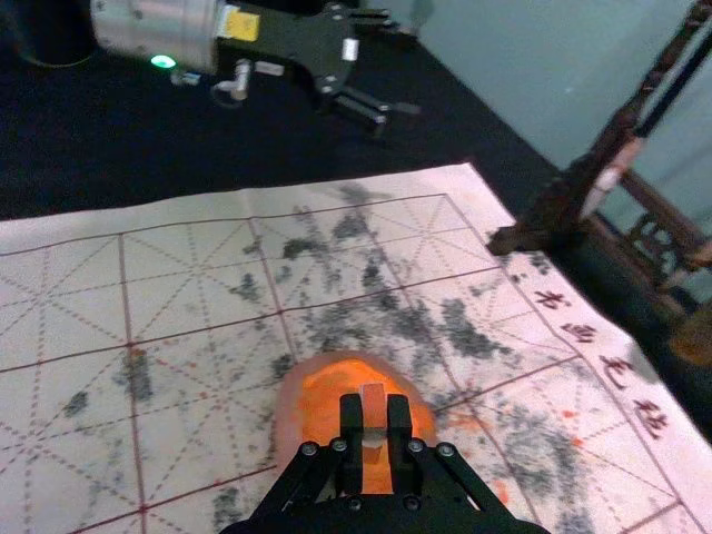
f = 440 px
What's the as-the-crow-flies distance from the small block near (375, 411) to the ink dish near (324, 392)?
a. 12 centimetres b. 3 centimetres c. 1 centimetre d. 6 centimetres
a
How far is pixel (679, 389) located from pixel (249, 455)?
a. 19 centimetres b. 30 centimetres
b
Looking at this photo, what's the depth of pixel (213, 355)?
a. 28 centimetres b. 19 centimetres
a
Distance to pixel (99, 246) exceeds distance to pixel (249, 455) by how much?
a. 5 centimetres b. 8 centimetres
b
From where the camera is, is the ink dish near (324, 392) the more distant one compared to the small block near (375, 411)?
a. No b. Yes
b
